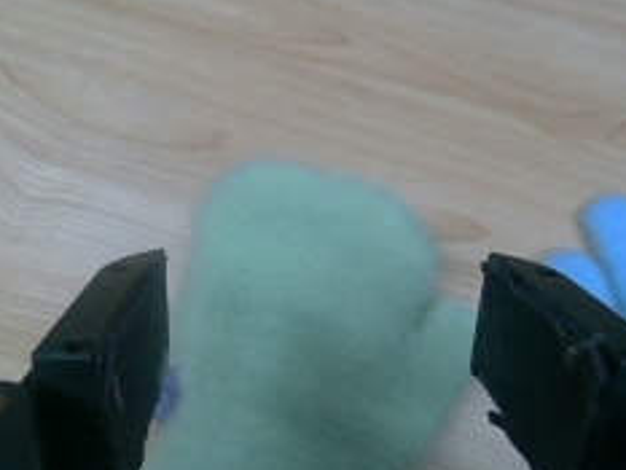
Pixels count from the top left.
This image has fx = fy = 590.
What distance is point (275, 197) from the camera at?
Close to 6 inches.
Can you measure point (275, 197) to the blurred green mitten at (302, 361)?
roughly 2 inches
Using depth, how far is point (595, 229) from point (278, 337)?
~4 inches
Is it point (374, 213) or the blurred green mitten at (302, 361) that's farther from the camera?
My answer is point (374, 213).
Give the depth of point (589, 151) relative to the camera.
Depth: 8 inches.
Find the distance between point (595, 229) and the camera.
Point (595, 229) sits about 7 inches away.
